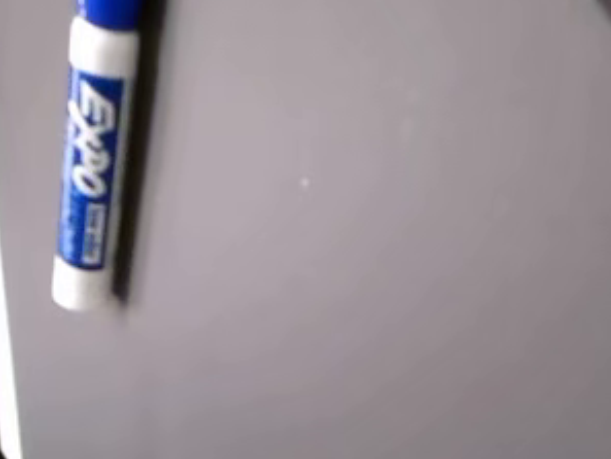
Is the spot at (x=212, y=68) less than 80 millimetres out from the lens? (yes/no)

no

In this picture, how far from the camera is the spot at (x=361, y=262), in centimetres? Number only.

13.2

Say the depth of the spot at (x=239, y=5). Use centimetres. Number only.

15.1

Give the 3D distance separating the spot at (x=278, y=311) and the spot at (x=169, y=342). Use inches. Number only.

2.5

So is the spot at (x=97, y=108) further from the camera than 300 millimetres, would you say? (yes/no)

no

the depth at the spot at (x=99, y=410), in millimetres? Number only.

278

